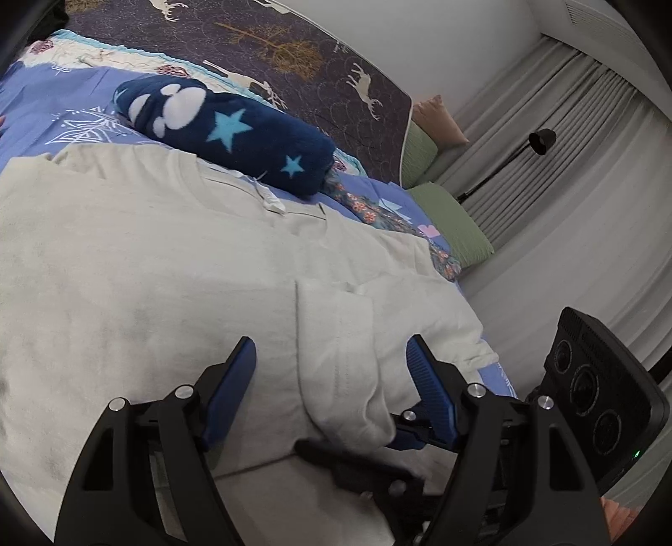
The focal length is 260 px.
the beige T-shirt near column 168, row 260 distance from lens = 11.9 cm.
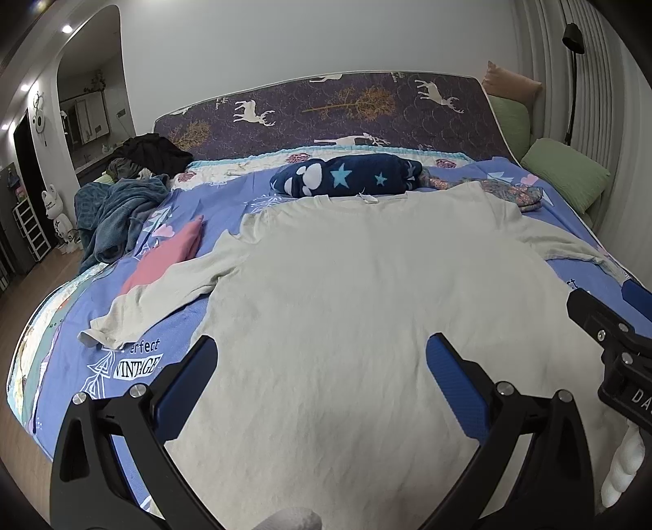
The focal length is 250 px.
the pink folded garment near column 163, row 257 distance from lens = 47.0 cm.
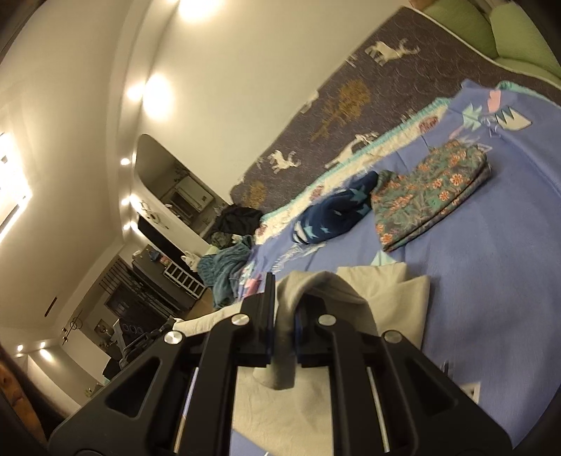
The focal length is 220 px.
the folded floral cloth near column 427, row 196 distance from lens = 26.2 cm.
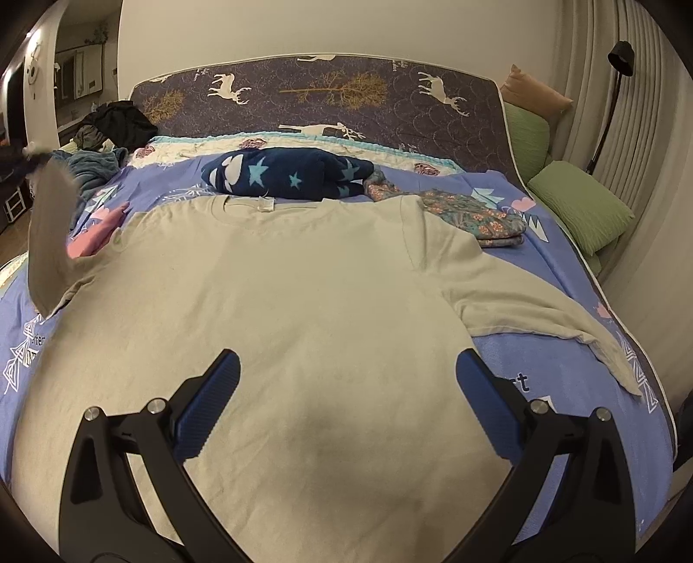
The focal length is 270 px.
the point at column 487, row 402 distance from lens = 7.8 cm.
